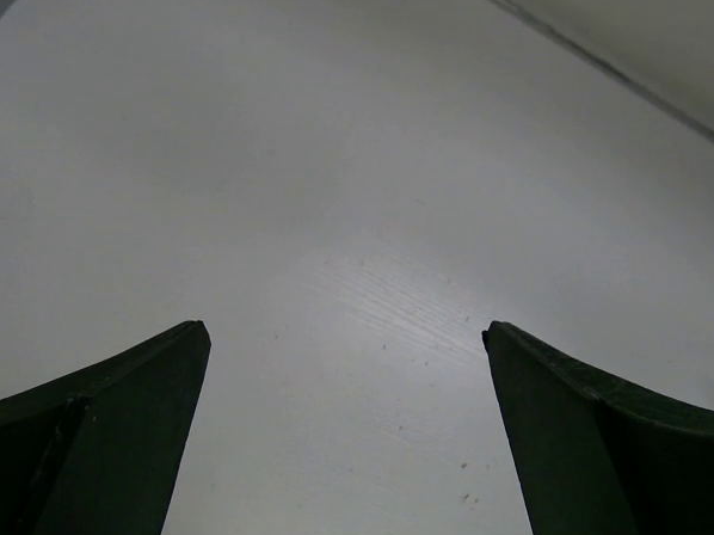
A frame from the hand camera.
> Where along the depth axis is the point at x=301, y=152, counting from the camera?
44.4 cm
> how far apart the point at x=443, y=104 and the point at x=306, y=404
33.4 cm
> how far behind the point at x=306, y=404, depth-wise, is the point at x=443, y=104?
10.0 cm
